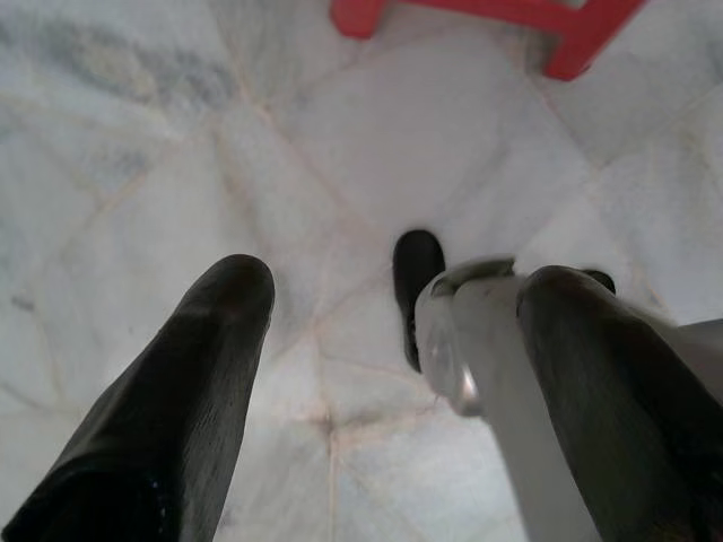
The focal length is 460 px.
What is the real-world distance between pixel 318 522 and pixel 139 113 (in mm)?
613

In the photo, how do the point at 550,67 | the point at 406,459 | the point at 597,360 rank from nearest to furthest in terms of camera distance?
the point at 597,360 → the point at 550,67 → the point at 406,459

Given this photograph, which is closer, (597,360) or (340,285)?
(597,360)

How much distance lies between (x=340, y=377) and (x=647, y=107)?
54.7 centimetres

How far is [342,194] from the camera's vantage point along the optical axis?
604mm

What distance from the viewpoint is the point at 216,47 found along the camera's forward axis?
584mm

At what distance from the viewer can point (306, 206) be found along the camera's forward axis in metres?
0.605

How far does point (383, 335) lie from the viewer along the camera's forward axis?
621 mm

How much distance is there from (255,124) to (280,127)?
0.032 m

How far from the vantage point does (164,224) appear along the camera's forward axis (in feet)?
1.996

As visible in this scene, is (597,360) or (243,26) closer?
(597,360)

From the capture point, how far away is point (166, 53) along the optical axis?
585 mm

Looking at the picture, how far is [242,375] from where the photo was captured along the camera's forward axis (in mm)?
80

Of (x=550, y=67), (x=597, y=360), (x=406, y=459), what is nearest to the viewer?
(x=597, y=360)

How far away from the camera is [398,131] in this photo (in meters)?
0.596

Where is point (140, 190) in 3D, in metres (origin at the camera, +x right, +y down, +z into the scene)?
(-0.295, -0.105, 0.604)

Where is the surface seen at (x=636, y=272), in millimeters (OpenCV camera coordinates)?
(375, 5, 622)

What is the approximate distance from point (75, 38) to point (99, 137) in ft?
0.413

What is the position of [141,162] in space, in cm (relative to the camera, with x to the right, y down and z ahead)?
(-29.1, -14.1, 60.0)

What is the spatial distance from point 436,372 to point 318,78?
0.442 metres

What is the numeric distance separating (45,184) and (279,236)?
31.8 cm

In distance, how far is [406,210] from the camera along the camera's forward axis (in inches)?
23.88

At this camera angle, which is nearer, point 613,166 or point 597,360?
point 597,360
